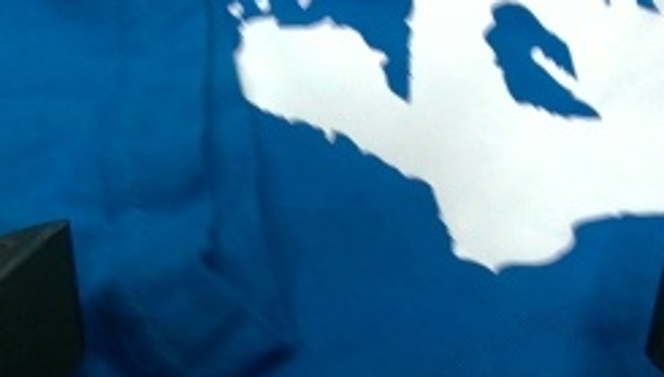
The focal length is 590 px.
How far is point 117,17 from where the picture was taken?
0.370ft

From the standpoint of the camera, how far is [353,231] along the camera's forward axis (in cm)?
9.9

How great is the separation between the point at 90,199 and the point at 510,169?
0.07 meters

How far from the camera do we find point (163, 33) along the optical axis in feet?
0.36

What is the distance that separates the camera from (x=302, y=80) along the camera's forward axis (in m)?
0.11

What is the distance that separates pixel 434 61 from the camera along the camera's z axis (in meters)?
0.11

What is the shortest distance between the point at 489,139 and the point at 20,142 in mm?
81

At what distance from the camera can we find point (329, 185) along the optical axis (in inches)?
3.98

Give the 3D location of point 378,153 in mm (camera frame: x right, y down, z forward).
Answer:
(8, -6, 104)

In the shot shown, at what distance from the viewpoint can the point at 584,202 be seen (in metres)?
0.10

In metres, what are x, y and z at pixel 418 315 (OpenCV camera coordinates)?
(0.013, 0.020, 0.092)

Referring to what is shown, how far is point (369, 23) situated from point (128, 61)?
4.7 centimetres

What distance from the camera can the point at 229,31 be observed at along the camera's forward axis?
11.5cm

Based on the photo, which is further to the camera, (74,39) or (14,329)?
(74,39)

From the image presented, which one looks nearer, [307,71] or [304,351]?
[304,351]

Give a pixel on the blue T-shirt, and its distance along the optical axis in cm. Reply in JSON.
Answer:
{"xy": [386, 324], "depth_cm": 9.2}

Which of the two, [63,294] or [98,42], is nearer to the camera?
[63,294]
